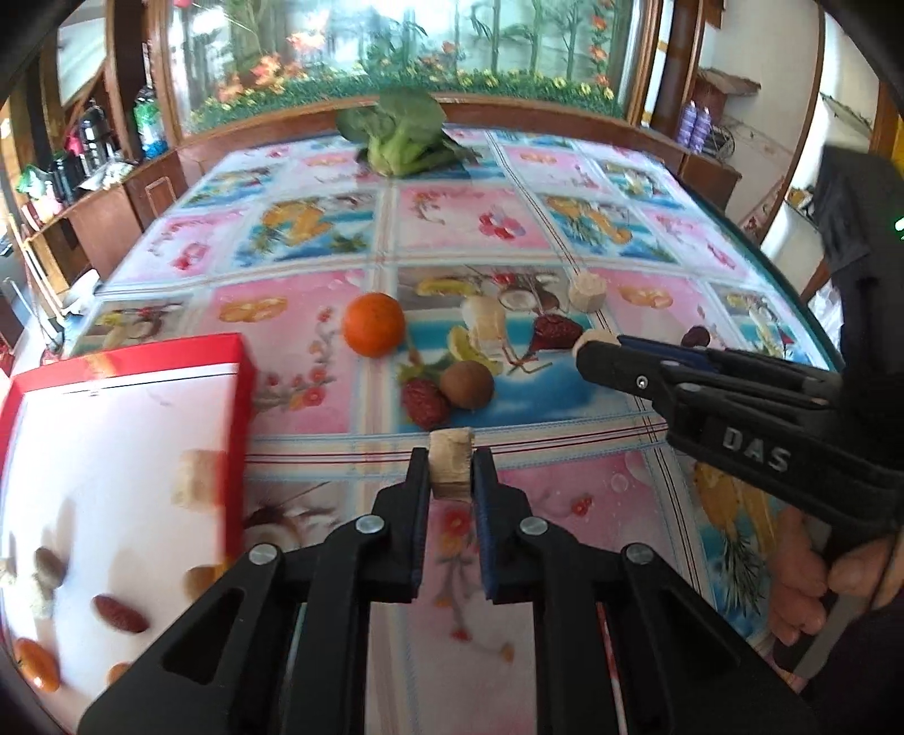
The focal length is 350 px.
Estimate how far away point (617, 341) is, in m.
0.15
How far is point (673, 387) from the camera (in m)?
0.10
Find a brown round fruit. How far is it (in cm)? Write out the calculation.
Location: (466, 383)
Endpoints: (439, 385), (494, 385)
Span in the image = 494 - 439 = 55 px
Real span ≈ 2.5 cm
Distance from the camera = focal length · real span / span in the image = 350 · 2.5 / 55 = 15.9 cm
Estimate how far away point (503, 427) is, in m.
0.16
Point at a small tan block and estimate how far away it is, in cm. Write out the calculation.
Location: (451, 459)
Endpoints: (448, 500), (451, 428)
Span in the image = √((451 - 448)² + (500 - 428)²) = 72 px
Real span ≈ 2.5 cm
Distance from the camera = focal length · real span / span in the image = 350 · 2.5 / 72 = 12.2 cm
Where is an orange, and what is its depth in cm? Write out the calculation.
Location: (374, 324)
Endpoints: (374, 292), (374, 357)
Span in the image = 357 - 292 = 65 px
Real span ≈ 3.3 cm
Distance from the camera = focal length · real span / span in the image = 350 · 3.3 / 65 = 17.8 cm
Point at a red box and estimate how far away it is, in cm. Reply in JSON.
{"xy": [238, 407], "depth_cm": 13.9}
